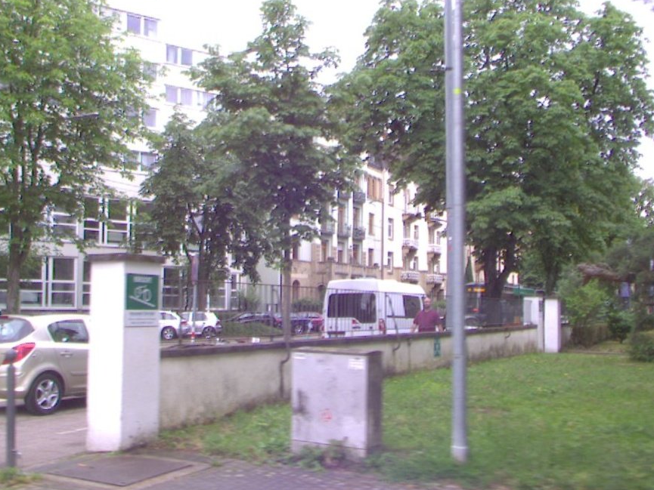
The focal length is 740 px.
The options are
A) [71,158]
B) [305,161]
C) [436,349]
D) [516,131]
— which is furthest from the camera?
[71,158]

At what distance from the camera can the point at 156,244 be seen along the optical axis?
3900 centimetres

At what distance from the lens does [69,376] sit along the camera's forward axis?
11.1 metres

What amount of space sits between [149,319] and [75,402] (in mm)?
5717

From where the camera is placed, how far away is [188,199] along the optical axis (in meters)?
38.3

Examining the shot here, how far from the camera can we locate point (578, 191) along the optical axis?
30.5 metres

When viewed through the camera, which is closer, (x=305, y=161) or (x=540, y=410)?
(x=540, y=410)

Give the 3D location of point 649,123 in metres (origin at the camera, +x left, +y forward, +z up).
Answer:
(-13.80, 32.76, 5.00)

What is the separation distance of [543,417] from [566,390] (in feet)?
11.0

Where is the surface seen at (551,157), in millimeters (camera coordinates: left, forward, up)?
(-8630, 29171, 3231)

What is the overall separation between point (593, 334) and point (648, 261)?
8908 millimetres

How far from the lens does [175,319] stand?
8115 millimetres

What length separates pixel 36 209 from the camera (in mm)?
29939

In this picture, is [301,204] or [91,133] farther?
[91,133]

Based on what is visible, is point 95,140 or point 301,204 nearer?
point 301,204

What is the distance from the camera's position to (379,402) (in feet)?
21.8

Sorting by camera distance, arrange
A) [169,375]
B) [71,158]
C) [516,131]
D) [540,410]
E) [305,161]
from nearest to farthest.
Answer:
[169,375]
[540,410]
[305,161]
[516,131]
[71,158]

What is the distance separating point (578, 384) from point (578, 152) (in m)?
17.4

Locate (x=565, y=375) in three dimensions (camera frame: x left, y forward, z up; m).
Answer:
(-4.59, 14.42, -2.45)

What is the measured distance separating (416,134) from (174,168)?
1391 centimetres

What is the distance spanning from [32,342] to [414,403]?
559 centimetres

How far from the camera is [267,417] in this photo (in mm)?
8097

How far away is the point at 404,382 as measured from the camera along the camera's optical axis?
1215 centimetres
